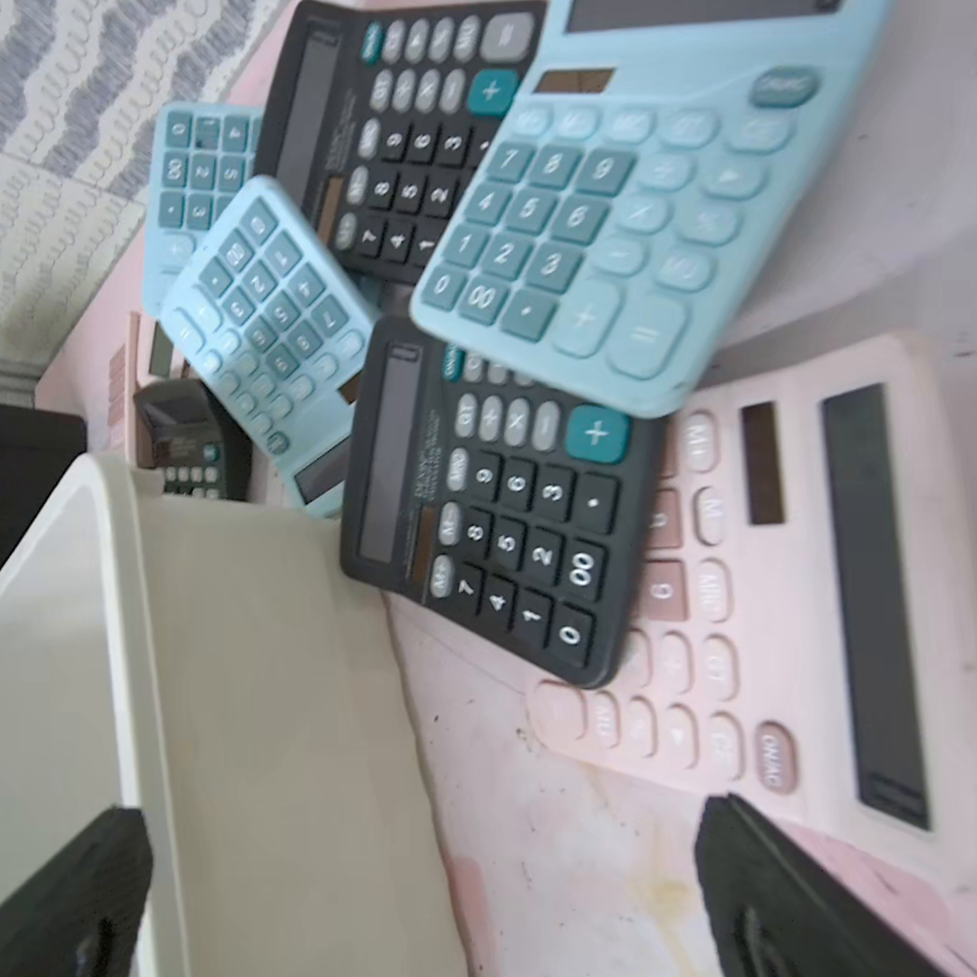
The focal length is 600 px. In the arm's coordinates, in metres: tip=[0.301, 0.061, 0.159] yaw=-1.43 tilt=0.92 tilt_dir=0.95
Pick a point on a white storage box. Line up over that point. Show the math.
White storage box: at (194, 676)
Going straight down, the gripper lands at: (713, 704)
Gap right in the image ≈ -0.144 m
Gap up in the image ≈ 0.001 m
Image right, in the arm's axes = (cos(yaw), sin(yaw)) = (cos(-1.43), sin(-1.43)) = (0.140, -0.990)
Image up, in the arm's axes = (-sin(yaw), cos(yaw)) = (0.990, 0.140)
Move = gap right × image right + gap up × image up = -0.144 × (0.140, -0.990) + 0.001 × (0.990, 0.140) = (-0.019, 0.143) m
New position = tip + move = (0.301, 0.061) + (-0.019, 0.143) = (0.282, 0.204) m
Distance to move = √((-0.019)² + 0.143²) = 0.144 m
Lined up to begin with (within 0.02 m)? 0.144 ≥ 0.02, so no
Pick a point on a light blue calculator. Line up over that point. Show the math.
Light blue calculator: at (667, 134)
Going straight down, the gripper lands at: (713, 704)
Gap right in the image ≈ 0.001 m
Gap up in the image ≈ 0.170 m
Image right, in the arm's axes = (cos(yaw), sin(yaw)) = (cos(-1.43), sin(-1.43)) = (0.140, -0.990)
Image up, in the arm's axes = (-sin(yaw), cos(yaw)) = (0.990, 0.140)
Move = gap right × image right + gap up × image up = 0.001 × (0.140, -0.990) + 0.170 × (0.990, 0.140) = (0.168, 0.023) m
New position = tip + move = (0.301, 0.061) + (0.168, 0.023) = (0.469, 0.084) m
Distance to move = √(0.168² + 0.023²) = 0.170 m
Lined up to begin with (within 0.02 m)? 0.170 ≥ 0.02, so no
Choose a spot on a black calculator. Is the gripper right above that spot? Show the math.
Black calculator: at (506, 478)
Going straight down, the gripper lands at: (713, 704)
Gap right in the image ≈ -0.068 m
Gap up in the image ≈ 0.071 m
Image right, in the arm's axes = (cos(yaw), sin(yaw)) = (cos(-1.43), sin(-1.43)) = (0.140, -0.990)
Image up, in the arm's axes = (-sin(yaw), cos(yaw)) = (0.990, 0.140)
Move = gap right × image right + gap up × image up = -0.068 × (0.140, -0.990) + 0.071 × (0.990, 0.140) = (0.061, 0.077) m
New position = tip + move = (0.301, 0.061) + (0.061, 0.077) = (0.362, 0.138) m
Distance to move = √(0.061² + 0.077²) = 0.098 m
Lined up (within 0.02 m)? 0.098 ≥ 0.02, so no
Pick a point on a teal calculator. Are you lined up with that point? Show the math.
Teal calculator: at (206, 134)
Going straight down, the gripper lands at: (713, 704)
Gap right in the image ≈ -0.246 m
Gap up in the image ≈ 0.270 m
Image right, in the arm's axes = (cos(yaw), sin(yaw)) = (cos(-1.43), sin(-1.43)) = (0.140, -0.990)
Image up, in the arm's axes = (-sin(yaw), cos(yaw)) = (0.990, 0.140)
Move = gap right × image right + gap up × image up = -0.246 × (0.140, -0.990) + 0.270 × (0.990, 0.140) = (0.233, 0.281) m
New position = tip + move = (0.301, 0.061) + (0.233, 0.281) = (0.534, 0.342) m
Distance to move = √(0.233² + 0.281²) = 0.365 m
Lined up (within 0.02 m)? 0.365 ≥ 0.02, so no
